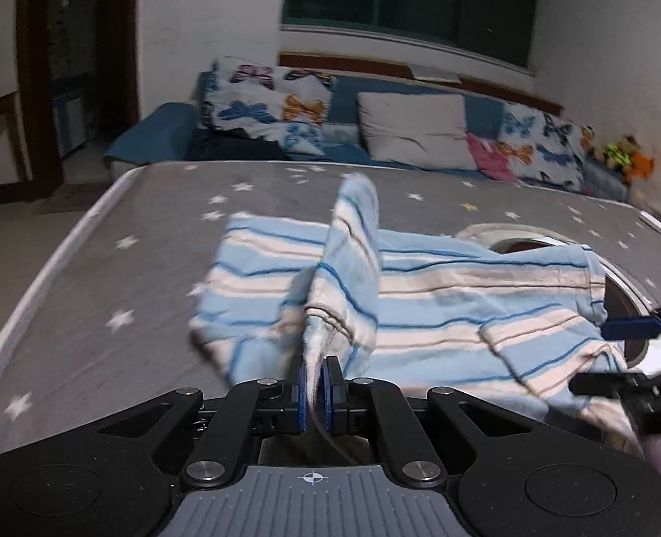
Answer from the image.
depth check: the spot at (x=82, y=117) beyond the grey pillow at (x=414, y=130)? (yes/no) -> yes
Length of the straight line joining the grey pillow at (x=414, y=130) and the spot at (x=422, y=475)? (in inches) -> Just about 74.3 in.
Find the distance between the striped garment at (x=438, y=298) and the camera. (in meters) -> 0.318 m from the camera.
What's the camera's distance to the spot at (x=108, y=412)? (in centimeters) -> That's 19.4 cm.
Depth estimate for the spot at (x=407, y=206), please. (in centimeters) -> Around 49.0 cm.
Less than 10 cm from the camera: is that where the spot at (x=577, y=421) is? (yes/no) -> no
